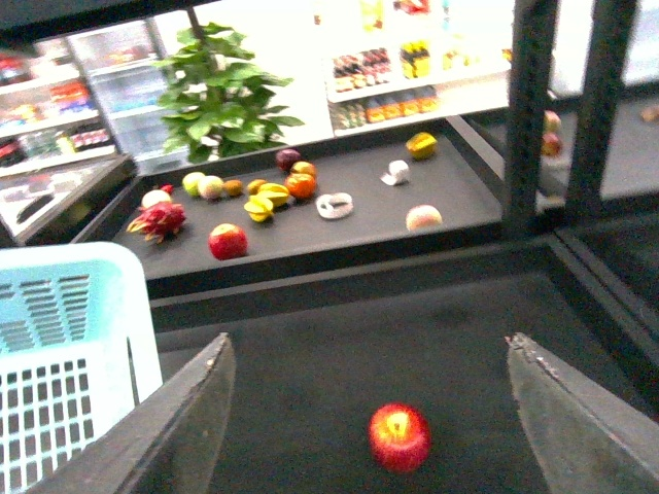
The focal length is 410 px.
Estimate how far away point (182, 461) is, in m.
0.072
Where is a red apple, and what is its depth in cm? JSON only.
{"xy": [400, 434], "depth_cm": 50.6}
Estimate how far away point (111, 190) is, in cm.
134.8
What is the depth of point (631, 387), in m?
0.562
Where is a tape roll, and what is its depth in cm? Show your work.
Position in the image: (334, 207)
Edges: (316, 208), (353, 204)
Span in the image = √((353 - 316)² + (208 - 204)²) = 37 px
Actual span ≈ 10.3 cm
Depth = focal length × actual span / span in the image = 410 × 10.3 / 37 = 114.1 cm
